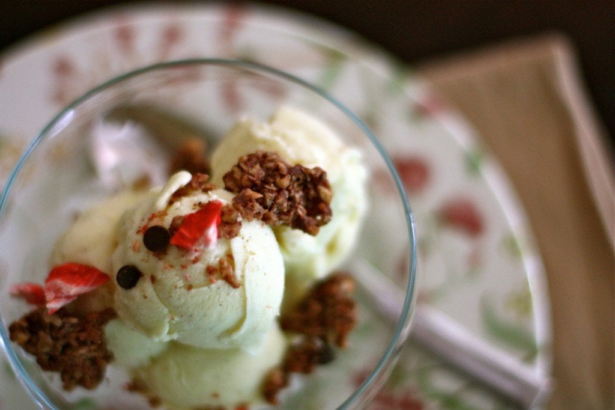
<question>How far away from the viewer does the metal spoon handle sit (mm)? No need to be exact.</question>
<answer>264</answer>
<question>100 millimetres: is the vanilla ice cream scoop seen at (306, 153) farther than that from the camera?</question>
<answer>Yep</answer>
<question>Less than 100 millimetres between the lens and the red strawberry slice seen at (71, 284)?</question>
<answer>Nope</answer>
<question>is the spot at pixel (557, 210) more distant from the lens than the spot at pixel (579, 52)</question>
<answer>Nope</answer>
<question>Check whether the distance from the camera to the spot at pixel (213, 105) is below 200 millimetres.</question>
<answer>Nope</answer>
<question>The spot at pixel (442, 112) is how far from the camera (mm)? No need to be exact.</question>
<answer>294</answer>
